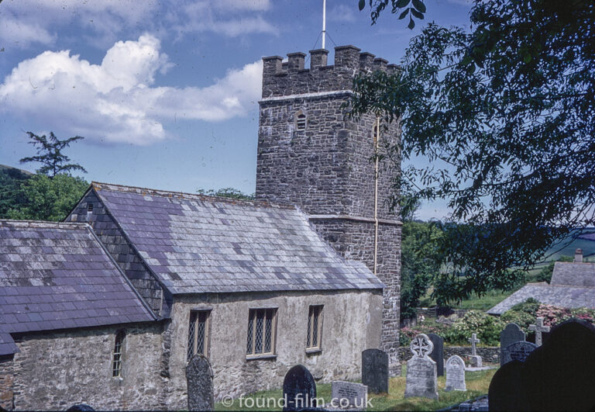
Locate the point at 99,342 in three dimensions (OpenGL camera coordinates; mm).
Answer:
(-4987, -3435, -14672)

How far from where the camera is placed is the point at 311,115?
25.1 m

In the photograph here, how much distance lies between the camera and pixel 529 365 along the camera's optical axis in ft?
10.9

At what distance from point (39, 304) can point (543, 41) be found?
40.5 ft

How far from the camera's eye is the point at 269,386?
61.0ft

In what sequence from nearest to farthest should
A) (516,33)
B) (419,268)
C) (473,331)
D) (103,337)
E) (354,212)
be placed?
(516,33) → (103,337) → (354,212) → (473,331) → (419,268)

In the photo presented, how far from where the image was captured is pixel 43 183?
45781mm

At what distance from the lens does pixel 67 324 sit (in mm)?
13922

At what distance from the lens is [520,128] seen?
1293 cm

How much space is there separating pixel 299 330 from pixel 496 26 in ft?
44.4

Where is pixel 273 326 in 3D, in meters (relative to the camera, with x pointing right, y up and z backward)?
(-0.80, -3.92, -19.02)

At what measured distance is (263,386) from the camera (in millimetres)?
18375

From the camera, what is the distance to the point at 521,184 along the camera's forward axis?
12.5 m

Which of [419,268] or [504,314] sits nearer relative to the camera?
[504,314]

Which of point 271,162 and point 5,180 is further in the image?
point 5,180

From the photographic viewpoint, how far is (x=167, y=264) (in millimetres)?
17094

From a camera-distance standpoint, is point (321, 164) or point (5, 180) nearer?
point (321, 164)

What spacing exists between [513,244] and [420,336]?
6.55 metres

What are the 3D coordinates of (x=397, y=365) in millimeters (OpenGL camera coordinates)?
(4305, -6902, -25188)

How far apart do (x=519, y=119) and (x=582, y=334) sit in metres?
10.6

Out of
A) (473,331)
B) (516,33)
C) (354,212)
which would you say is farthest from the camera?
(473,331)

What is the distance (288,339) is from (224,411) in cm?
495

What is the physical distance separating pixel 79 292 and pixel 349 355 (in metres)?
10.6
